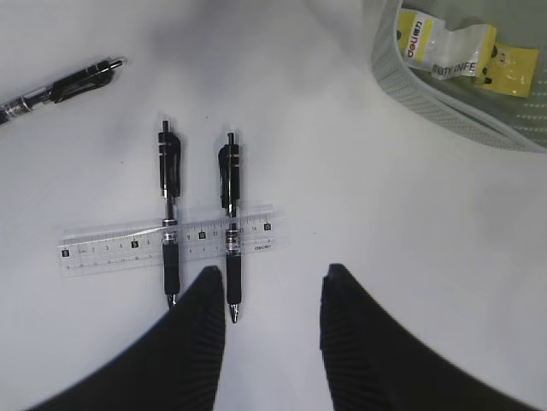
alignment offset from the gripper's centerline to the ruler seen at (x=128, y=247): left by 10.5 cm and down by 10.0 cm
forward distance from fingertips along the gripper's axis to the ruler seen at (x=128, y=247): 17.6 cm
